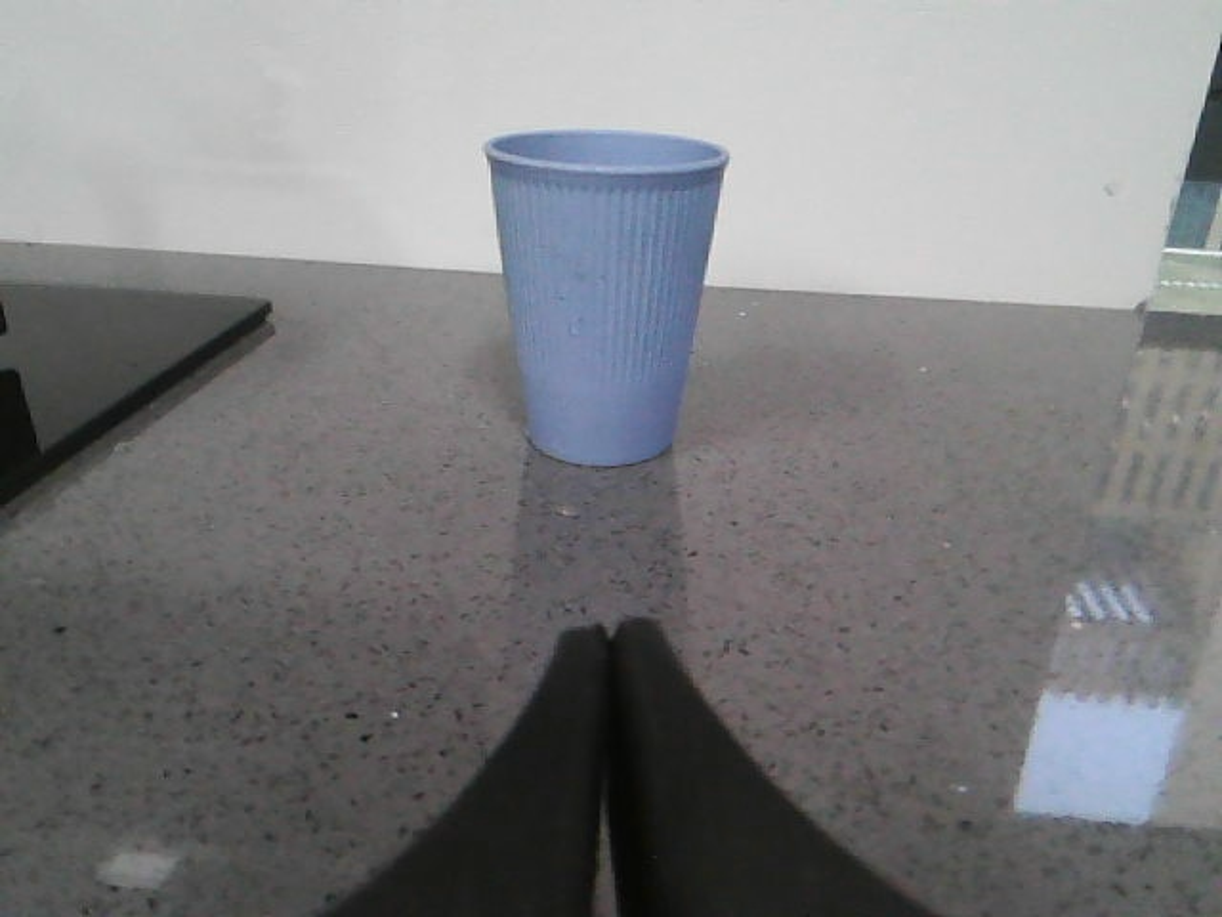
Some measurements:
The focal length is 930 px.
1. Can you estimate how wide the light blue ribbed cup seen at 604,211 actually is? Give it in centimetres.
Maybe 6.5 cm.
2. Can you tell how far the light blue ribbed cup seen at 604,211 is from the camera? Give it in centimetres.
About 28.5 cm.
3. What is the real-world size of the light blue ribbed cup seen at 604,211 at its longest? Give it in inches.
I'd put the light blue ribbed cup seen at 604,211 at 4.9 in.
